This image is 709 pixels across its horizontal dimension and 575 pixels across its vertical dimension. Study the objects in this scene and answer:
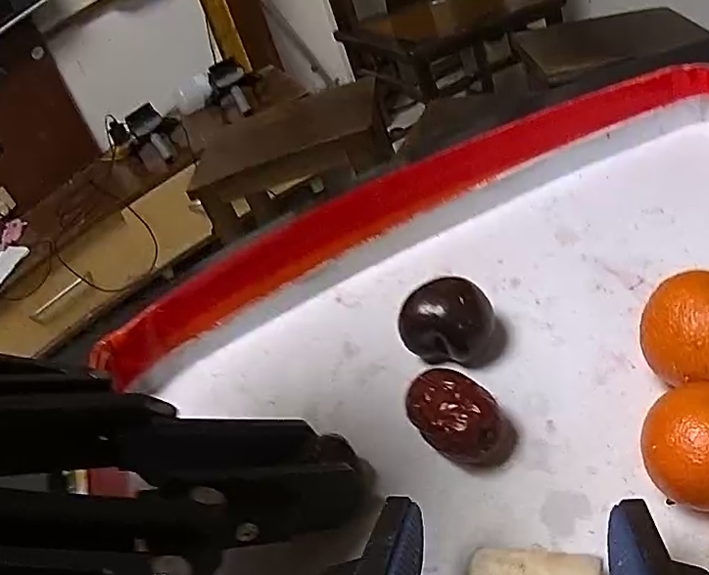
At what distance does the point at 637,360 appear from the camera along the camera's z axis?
0.17 meters

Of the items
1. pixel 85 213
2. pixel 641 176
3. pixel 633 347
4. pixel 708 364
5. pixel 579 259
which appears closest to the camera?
pixel 708 364

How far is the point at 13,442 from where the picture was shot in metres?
0.14

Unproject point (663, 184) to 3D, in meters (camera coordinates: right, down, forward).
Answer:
(0.124, -0.046, 0.222)

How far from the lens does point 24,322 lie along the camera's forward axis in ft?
5.08

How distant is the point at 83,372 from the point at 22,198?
1971 mm

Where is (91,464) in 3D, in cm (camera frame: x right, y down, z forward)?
(-7.5, 4.5, 15.0)

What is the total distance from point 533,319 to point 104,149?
1.95 m

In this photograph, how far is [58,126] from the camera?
175.1cm

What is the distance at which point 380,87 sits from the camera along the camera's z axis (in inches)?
46.13

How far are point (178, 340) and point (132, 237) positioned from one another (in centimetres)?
144.4

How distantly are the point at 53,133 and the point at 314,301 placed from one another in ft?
6.18

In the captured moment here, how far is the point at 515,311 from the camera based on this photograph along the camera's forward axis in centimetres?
19.8

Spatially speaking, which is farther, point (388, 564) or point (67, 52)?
point (67, 52)

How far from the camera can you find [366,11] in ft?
5.04

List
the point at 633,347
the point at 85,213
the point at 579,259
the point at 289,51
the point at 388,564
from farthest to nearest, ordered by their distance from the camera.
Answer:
the point at 289,51, the point at 85,213, the point at 579,259, the point at 633,347, the point at 388,564

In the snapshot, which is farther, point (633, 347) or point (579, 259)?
point (579, 259)

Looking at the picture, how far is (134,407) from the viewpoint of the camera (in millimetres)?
154

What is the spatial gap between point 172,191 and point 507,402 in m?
1.51

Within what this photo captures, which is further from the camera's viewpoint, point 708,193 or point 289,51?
point 289,51

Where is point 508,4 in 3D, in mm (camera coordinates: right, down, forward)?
(337, -709, 1341)

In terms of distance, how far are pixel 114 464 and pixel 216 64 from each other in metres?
1.71

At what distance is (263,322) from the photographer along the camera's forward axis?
24.0 centimetres
